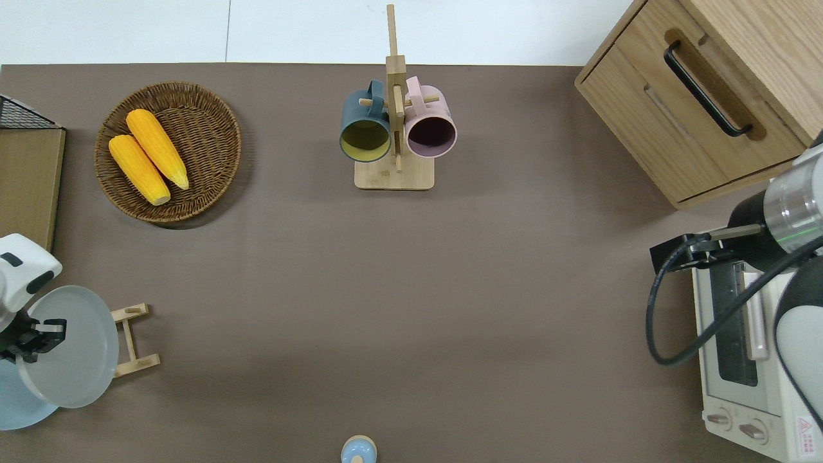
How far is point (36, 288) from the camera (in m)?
0.496
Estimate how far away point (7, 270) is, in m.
0.474
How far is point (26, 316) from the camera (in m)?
0.528
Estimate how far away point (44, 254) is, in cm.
50.6
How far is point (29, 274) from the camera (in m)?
0.484
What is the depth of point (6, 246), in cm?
49.1
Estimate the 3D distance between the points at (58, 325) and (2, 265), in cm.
12.8
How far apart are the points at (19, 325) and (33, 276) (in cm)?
7.3
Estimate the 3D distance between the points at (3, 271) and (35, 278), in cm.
2.7
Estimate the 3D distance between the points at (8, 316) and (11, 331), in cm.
4.1
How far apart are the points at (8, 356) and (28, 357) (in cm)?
2.1
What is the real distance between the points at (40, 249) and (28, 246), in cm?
1.1
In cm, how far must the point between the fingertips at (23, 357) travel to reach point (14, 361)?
1.2
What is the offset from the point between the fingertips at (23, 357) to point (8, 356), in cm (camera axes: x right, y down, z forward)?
0.6, -0.9, -3.0
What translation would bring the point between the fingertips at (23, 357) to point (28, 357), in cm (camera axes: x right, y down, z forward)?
2.5, -0.5, -2.1
